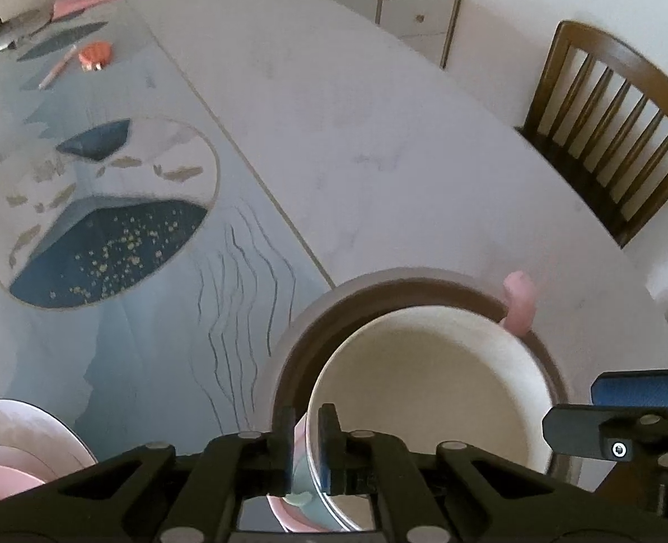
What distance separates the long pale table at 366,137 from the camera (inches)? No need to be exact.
Around 16 in.
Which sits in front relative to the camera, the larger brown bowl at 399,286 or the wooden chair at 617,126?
The larger brown bowl.
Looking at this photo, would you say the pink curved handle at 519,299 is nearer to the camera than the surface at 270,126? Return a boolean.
True
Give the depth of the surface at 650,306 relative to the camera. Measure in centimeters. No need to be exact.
Around 33 cm.
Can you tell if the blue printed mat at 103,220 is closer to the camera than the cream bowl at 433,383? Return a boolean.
False
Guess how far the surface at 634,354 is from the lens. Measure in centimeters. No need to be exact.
Around 30 cm.
